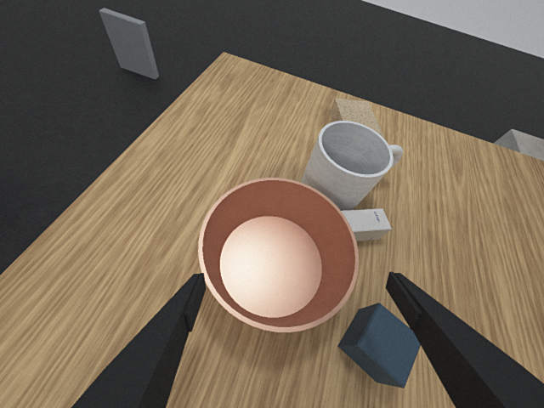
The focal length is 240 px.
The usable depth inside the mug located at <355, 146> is 6.5 centimeters.
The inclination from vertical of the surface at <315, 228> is 17°.
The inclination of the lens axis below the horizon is 57°.
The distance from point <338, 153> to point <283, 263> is 15.6 centimeters.
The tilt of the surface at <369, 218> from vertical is 90°.
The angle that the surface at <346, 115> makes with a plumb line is 89°.
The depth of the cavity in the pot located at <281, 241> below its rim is 4.9 centimeters.
